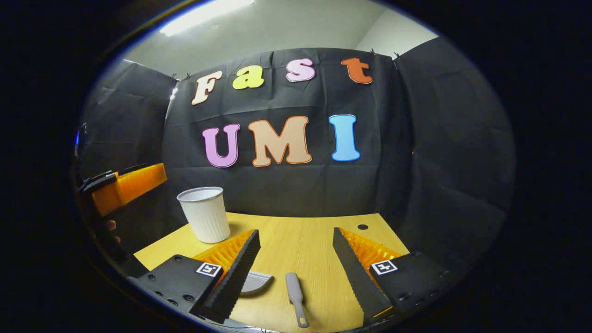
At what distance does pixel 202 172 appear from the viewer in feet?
2.18

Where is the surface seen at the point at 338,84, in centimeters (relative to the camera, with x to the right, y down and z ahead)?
(20.3, -47.5, 51.8)

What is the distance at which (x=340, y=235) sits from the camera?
11.7cm

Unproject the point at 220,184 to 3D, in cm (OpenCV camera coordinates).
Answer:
(-33.8, 1.7, 66.9)

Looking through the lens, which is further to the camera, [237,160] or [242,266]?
[237,160]

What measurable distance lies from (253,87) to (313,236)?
0.75 m

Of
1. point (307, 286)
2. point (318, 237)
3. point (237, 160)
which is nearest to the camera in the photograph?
point (307, 286)

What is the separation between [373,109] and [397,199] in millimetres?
469

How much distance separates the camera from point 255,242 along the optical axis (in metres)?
0.12

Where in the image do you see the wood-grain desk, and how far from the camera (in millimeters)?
[296, 236], 483 millimeters

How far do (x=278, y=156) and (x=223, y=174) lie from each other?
0.28 m

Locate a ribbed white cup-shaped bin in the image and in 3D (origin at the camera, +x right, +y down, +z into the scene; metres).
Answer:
(204, 214), at (-0.264, 0.114, 0.396)

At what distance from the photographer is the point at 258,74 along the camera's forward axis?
1.803ft

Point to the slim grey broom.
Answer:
(296, 298)

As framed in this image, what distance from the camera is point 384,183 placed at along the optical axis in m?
0.57

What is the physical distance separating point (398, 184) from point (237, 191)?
2.401 ft

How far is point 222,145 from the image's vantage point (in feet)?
2.08

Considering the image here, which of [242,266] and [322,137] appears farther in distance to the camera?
[322,137]

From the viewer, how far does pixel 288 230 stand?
0.53 metres

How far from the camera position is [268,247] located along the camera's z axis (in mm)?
422
